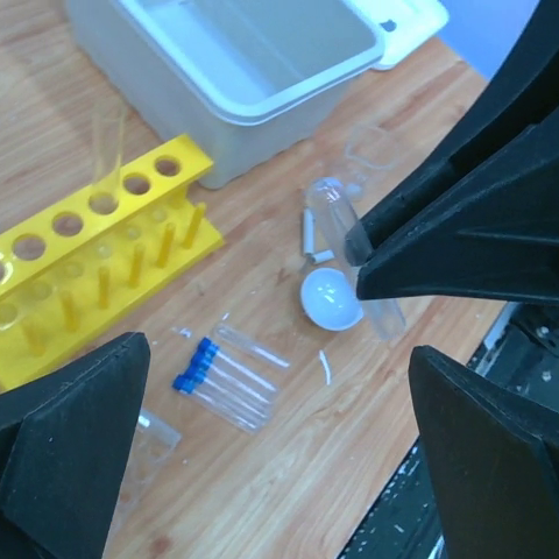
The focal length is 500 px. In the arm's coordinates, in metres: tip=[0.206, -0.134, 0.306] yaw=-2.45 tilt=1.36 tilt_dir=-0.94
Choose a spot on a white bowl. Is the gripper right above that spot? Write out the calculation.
White bowl: at (331, 298)
Going straight down, the gripper lands at: (177, 470)
Error right in the image ≈ 0.132 m
Error up in the image ≈ 0.167 m
Image right, in the arm's axes = (cos(yaw), sin(yaw)) = (cos(-2.45), sin(-2.45)) = (-0.770, -0.638)
Image up, in the arm's axes = (-sin(yaw), cos(yaw)) = (0.638, -0.770)
Move = error right × image right + error up × image up = 0.132 × (-0.770, -0.638) + 0.167 × (0.638, -0.770) = (0.005, -0.213) m
Target = tip + move = (0.206, -0.134) + (0.005, -0.213) = (0.211, -0.347) m
Length of the move = √(0.005² + (-0.213)²) = 0.213 m
Lined up (within 0.02 m)? 0.213 ≥ 0.02, so no
